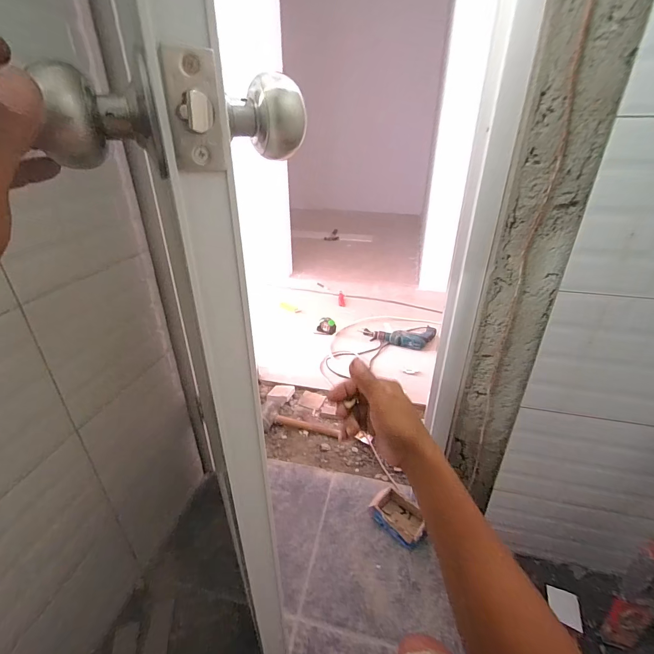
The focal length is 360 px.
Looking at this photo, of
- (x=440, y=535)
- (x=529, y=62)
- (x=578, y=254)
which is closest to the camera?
(x=440, y=535)

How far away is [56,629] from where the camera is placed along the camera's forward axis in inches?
26.09

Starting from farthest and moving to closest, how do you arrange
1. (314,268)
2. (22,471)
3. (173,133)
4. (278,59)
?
(314,268)
(278,59)
(22,471)
(173,133)

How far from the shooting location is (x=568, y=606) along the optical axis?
747mm

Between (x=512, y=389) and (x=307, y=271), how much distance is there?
72.04 inches

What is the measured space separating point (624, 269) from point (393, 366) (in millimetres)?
999

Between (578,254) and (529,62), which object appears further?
(578,254)

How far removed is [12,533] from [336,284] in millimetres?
1872

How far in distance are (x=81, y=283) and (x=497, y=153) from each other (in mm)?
707

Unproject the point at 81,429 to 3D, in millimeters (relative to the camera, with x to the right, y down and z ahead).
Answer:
(-452, 189, 666)

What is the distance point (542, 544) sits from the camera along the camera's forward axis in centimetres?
95.4

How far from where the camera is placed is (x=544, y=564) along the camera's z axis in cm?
95.2

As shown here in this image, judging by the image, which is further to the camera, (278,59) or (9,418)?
(278,59)

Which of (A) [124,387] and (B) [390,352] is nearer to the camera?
(A) [124,387]

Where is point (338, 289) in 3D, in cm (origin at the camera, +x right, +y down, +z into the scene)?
(7.1, -22.9, 220.1)

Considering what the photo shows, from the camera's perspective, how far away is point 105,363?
0.70 metres

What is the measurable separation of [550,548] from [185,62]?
122.4cm

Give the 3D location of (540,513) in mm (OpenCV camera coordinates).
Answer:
(569, 495, 961)

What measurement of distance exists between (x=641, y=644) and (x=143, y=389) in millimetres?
1210

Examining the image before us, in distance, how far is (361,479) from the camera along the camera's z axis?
1.12 metres

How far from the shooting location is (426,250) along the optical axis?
7.463ft

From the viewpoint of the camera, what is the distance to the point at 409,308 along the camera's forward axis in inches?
75.91

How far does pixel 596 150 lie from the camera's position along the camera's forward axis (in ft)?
1.65
